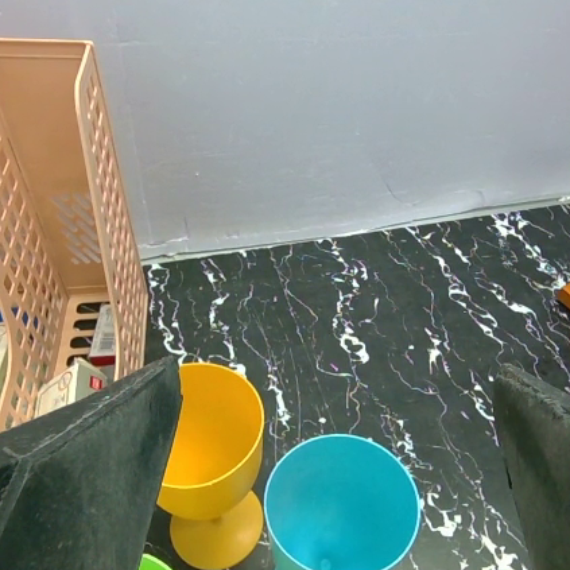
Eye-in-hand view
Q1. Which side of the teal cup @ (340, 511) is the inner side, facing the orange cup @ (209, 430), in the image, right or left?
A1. Left

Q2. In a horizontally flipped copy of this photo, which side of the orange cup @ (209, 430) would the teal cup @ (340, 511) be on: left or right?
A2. Left

